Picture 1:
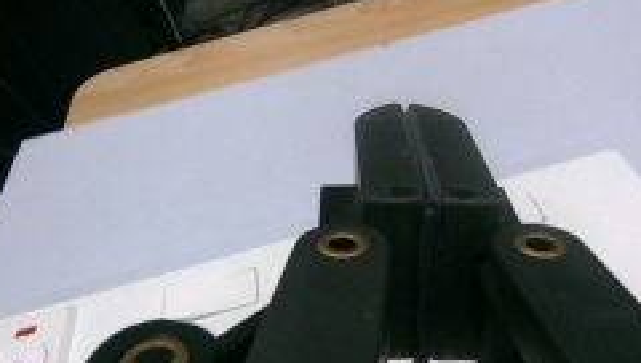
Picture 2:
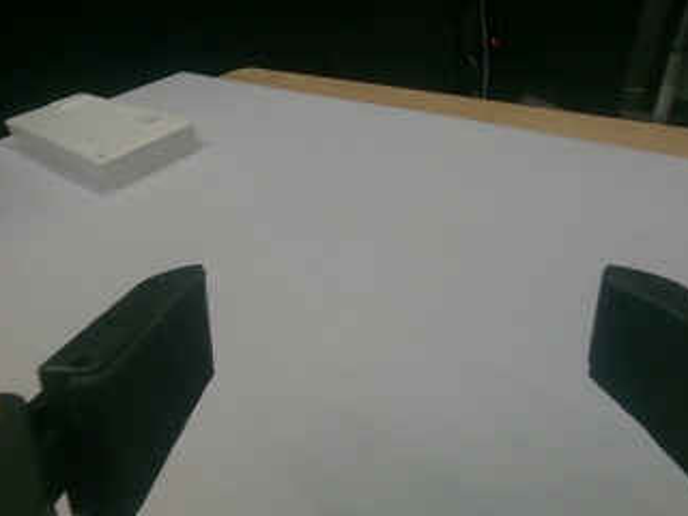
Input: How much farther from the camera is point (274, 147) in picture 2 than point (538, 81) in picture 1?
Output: 0.144 m
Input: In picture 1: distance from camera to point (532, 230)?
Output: ~0.077 m
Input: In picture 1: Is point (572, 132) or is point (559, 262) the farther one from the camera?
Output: Point (572, 132)
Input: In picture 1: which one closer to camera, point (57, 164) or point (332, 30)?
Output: Point (57, 164)
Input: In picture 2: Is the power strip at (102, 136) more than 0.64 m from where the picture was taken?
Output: No
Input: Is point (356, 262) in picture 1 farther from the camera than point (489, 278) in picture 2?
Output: No
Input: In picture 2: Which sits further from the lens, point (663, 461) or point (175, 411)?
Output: Point (663, 461)
